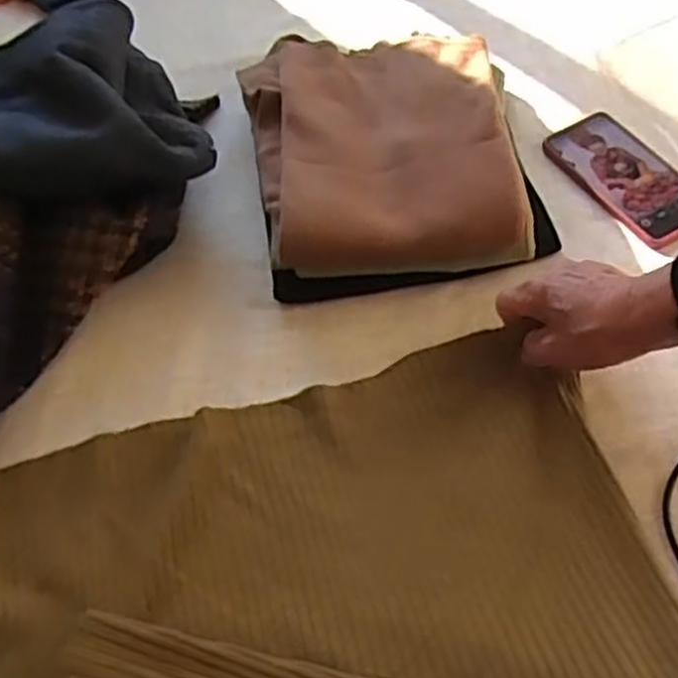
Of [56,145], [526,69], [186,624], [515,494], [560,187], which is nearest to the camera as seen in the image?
[186,624]

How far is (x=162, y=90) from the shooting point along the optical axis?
28.78 inches

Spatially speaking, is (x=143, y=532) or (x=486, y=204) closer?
(x=143, y=532)

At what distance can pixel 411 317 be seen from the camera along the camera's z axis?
660 mm

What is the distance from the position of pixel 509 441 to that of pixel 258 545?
18.8cm

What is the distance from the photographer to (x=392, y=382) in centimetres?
59.7

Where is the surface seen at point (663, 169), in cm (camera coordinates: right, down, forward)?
(29.5, -15.4, 70.1)

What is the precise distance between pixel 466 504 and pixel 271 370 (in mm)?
187

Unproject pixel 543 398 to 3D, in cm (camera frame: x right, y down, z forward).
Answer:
(15.1, 4.4, 57.7)

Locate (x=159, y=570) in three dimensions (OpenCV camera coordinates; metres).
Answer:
(-0.112, 0.146, 0.518)

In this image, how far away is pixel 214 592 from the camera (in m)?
0.506

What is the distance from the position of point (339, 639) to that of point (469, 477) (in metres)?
0.143

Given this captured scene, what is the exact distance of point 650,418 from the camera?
0.567 metres

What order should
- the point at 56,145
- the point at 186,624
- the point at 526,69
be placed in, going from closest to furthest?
the point at 186,624
the point at 56,145
the point at 526,69

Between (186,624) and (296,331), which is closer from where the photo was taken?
(186,624)

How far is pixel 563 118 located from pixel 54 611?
2.087ft

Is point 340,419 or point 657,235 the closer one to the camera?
point 340,419

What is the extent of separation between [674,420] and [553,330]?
0.121 m

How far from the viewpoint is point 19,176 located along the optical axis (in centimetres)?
62.2

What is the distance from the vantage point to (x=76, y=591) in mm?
507

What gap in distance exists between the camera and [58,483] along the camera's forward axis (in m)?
0.568

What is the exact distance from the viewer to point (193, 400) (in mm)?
616

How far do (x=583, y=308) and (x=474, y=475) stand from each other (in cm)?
13.9
